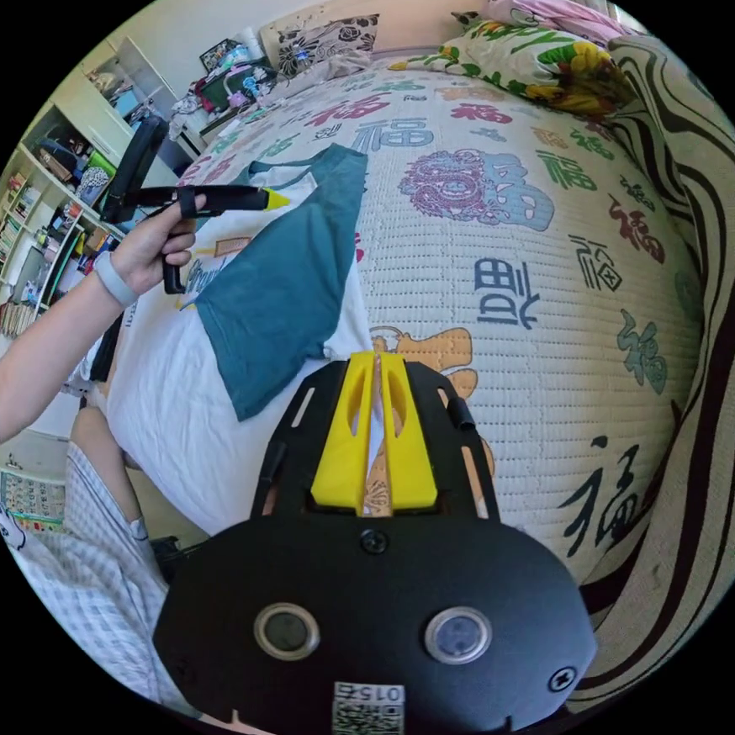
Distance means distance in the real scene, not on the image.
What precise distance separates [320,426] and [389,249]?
0.562 feet

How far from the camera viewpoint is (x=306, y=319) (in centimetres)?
19.4

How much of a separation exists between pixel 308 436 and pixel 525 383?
0.484 ft

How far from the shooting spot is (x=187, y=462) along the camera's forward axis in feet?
0.663

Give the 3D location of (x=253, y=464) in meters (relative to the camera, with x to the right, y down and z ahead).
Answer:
(-0.098, 0.083, 0.180)

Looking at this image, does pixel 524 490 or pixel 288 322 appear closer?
pixel 524 490

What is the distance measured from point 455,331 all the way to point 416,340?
2.9cm

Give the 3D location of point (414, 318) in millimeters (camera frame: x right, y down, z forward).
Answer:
(35, -37, 173)

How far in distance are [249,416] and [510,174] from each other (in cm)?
37.7

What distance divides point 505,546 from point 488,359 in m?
0.133

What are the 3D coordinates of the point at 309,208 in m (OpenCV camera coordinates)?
(-0.068, -0.177, 0.225)

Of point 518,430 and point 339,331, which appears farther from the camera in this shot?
point 339,331

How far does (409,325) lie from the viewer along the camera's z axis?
17.3cm

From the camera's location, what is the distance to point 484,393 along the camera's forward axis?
0.487 ft

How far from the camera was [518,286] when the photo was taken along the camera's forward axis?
15.9cm

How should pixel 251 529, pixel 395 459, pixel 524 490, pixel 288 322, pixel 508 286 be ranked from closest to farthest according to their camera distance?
pixel 251 529 → pixel 395 459 → pixel 524 490 → pixel 508 286 → pixel 288 322

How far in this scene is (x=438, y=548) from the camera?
0.043 metres

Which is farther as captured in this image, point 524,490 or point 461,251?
point 461,251

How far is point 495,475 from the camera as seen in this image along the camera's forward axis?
0.440 ft

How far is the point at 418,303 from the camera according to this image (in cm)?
17.5

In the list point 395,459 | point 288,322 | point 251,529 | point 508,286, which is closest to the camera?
point 251,529

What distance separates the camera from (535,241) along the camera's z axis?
0.163 m

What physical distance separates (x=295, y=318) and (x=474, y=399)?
15.8cm
